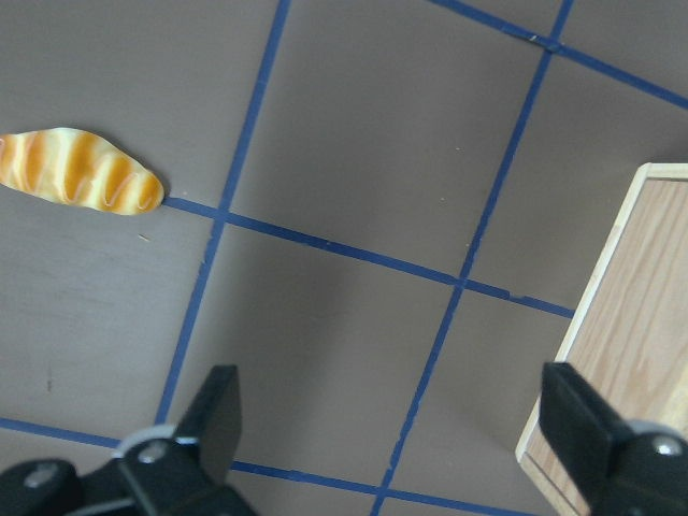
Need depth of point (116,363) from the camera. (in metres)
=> 0.456 metres.
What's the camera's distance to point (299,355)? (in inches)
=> 19.0 inches.
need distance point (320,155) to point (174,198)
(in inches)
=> 5.2 inches.
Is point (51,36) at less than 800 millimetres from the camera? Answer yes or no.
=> Yes.
